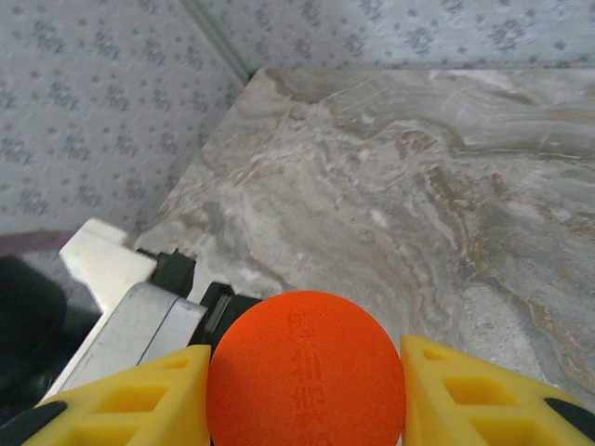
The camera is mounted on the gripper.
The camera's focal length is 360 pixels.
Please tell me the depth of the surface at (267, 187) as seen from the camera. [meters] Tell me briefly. The surface at (267, 187) sits 0.585 m from the camera.
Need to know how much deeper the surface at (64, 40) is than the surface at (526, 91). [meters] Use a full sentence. From the viewpoint, the surface at (64, 40) is farther than the surface at (526, 91) by approximately 0.140 m.
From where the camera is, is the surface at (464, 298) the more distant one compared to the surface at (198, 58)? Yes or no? no
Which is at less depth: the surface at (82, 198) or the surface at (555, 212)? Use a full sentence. Of the surface at (82, 198) and the surface at (555, 212), nearest the camera position is the surface at (555, 212).
